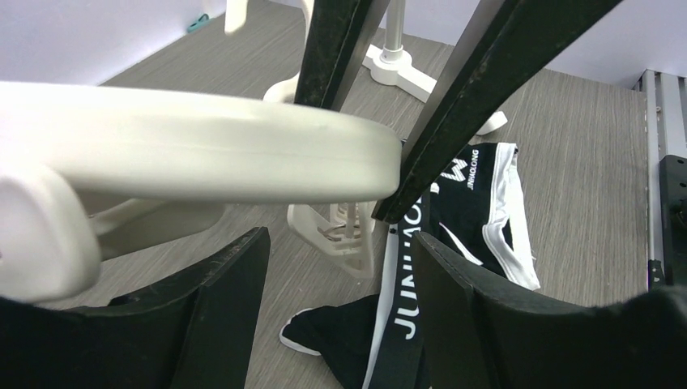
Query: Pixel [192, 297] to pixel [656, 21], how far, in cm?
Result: Approximately 67.6 centimeters.
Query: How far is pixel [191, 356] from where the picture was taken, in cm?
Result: Approximately 7.3 centimeters.
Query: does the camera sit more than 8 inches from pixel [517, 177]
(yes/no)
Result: Yes.
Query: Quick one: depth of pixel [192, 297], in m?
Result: Approximately 0.076 meters.
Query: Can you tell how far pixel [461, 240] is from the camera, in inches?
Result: Approximately 13.0 inches.
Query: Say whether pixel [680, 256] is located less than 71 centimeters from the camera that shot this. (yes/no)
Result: Yes.
